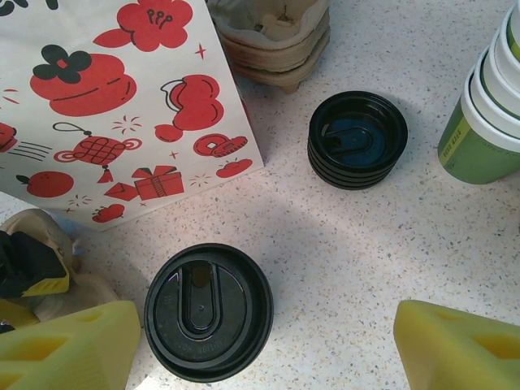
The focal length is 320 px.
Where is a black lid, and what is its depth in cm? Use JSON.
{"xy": [208, 306], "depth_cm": 20.5}
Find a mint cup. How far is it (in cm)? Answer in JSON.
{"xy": [479, 154], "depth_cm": 25.2}
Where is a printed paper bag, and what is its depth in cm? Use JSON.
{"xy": [123, 119], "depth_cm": 23.4}
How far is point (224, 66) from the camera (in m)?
0.22
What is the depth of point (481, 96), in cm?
21.4
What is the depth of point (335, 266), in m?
0.31
